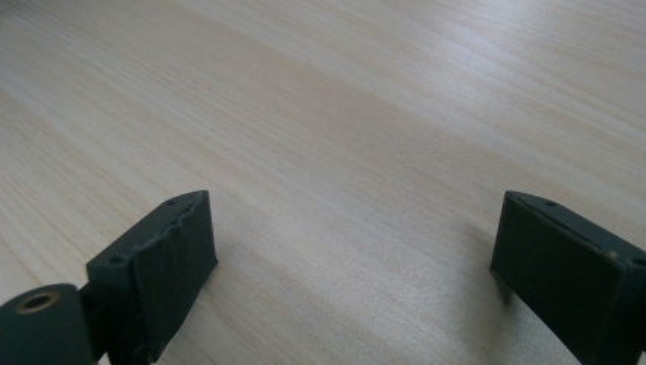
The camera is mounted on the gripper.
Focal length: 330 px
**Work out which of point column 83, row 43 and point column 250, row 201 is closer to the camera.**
The closer one is point column 250, row 201.

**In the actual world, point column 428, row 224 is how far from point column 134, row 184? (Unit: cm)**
10.3 cm or so.

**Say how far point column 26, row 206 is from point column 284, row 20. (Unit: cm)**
I'd say 12.7 cm.

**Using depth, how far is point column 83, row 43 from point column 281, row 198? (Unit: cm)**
Roughly 12.3 cm in a straight line.

